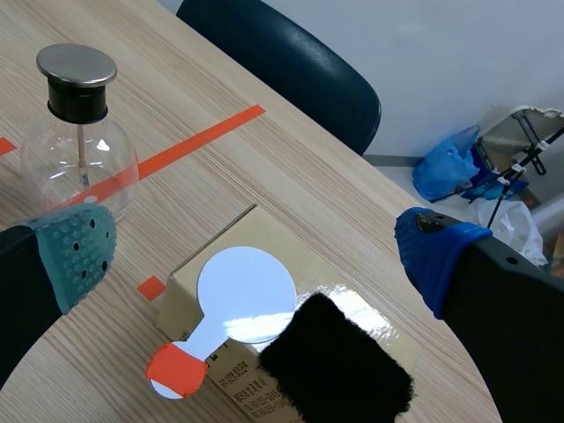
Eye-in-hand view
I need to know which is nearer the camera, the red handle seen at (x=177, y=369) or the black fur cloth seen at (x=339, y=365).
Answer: the red handle
